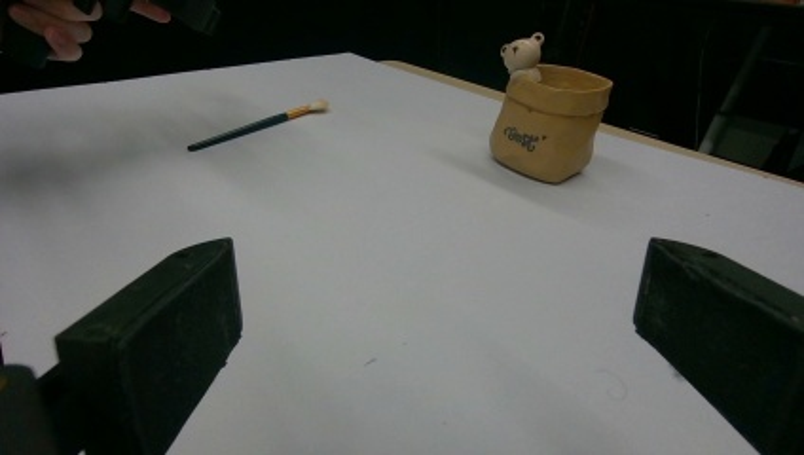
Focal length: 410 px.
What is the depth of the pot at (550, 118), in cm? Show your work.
Real size ≈ 7.4 cm
Edges: (505, 96), (597, 125)
Size in pixels = √((597 − 505)² + (125 − 96)²) = 96 px
Depth = focal length × real size ÷ size in pixels = 410 × 7.4 ÷ 96 = 31.6 cm
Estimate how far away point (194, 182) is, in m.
0.313
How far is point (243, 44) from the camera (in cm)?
123.8
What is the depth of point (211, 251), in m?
0.081
